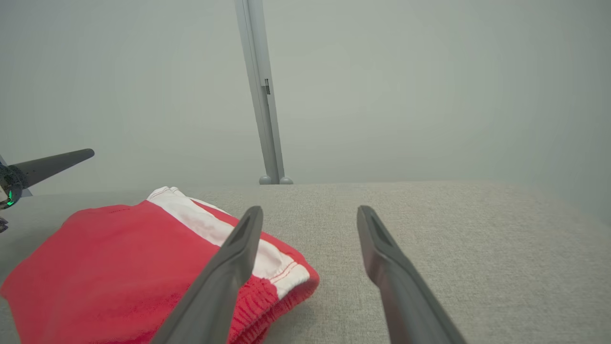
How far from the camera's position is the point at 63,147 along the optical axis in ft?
2.412

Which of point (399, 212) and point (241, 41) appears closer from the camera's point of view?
point (399, 212)

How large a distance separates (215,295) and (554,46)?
0.742 m

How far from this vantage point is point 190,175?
742 millimetres

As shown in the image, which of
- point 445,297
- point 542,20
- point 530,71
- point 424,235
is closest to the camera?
point 445,297

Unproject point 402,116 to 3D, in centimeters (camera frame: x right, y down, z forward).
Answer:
(23.5, -18.1, 56.8)

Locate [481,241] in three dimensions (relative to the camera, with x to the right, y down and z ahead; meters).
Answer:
(0.173, 0.049, 0.227)

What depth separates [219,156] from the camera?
0.700m

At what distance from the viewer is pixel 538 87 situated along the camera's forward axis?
0.495 meters

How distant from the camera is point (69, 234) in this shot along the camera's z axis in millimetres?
251

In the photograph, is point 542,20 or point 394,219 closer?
point 394,219

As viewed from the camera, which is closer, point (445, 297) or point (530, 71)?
point (445, 297)

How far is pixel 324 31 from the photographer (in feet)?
1.651

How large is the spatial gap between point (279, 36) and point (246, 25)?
0.268ft

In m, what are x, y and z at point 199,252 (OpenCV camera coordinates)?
(-0.095, 0.055, 0.211)

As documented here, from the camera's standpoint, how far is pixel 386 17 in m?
0.476

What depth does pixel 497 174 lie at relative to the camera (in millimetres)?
602

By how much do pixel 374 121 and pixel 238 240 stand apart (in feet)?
1.861

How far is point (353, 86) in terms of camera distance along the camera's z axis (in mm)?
550

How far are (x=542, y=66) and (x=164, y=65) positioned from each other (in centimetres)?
87.3

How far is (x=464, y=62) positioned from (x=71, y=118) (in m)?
1.071

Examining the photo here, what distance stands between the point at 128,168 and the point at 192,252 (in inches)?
28.85

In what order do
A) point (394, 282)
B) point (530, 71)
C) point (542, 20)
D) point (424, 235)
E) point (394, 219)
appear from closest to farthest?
point (394, 282) → point (424, 235) → point (394, 219) → point (542, 20) → point (530, 71)
